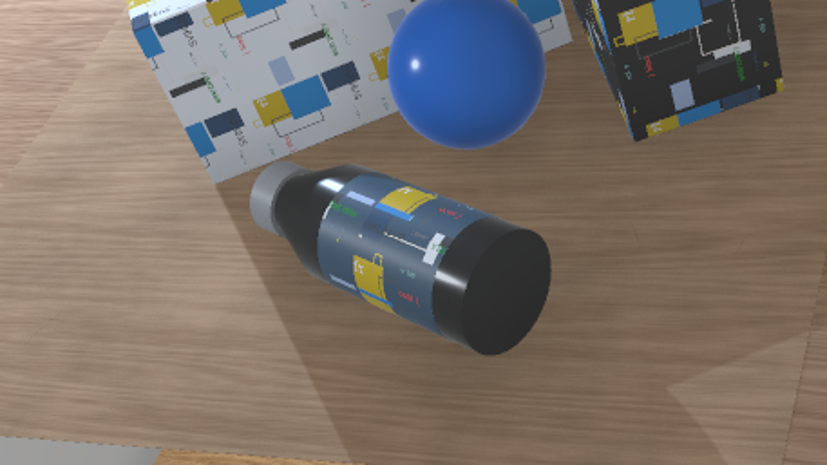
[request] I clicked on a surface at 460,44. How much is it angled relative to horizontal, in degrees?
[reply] 38°.
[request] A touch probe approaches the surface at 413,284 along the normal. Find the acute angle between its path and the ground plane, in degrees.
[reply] 32°.
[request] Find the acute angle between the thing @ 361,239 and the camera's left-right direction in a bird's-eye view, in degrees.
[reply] 43°.
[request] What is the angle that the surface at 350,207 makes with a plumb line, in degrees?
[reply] 74°.
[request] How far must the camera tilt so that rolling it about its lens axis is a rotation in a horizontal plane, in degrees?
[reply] 51°.
